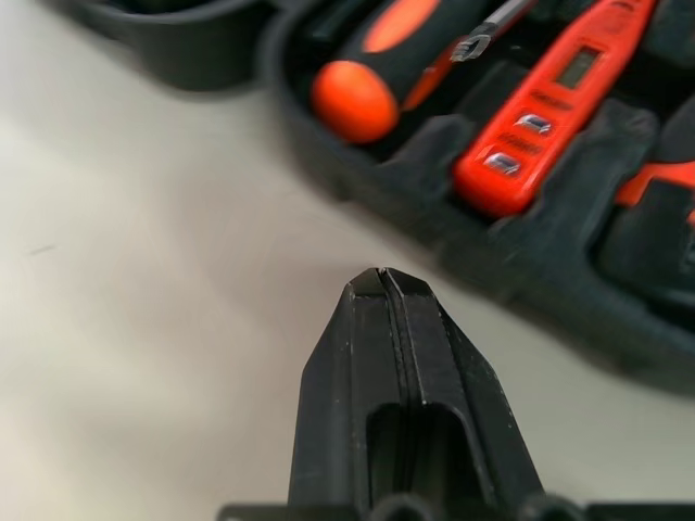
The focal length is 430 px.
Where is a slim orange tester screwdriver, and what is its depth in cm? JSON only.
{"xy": [501, 174], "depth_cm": 9.3}
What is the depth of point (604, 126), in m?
0.100
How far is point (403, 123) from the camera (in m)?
0.113
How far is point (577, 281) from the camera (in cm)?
8.6
